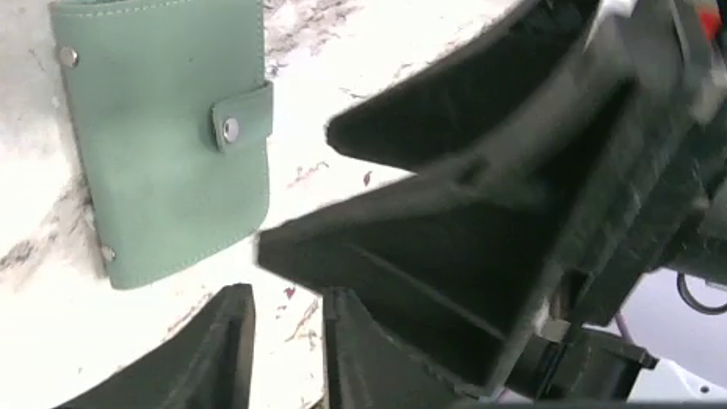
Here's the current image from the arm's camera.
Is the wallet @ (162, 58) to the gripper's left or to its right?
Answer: Easy: left.
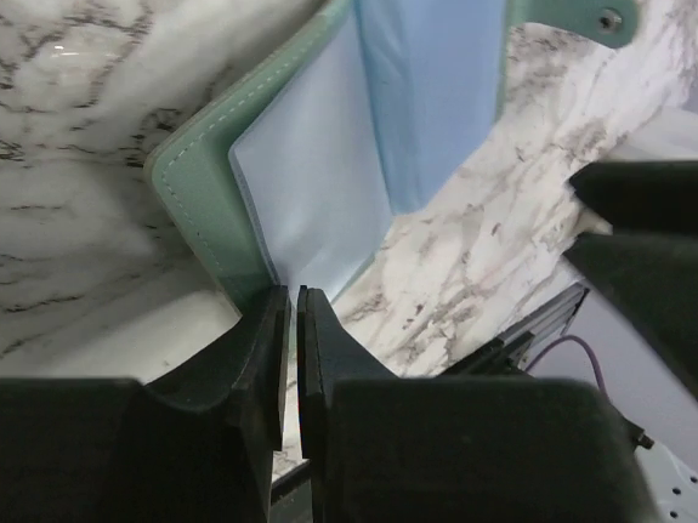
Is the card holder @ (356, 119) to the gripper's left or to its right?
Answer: Easy: right.
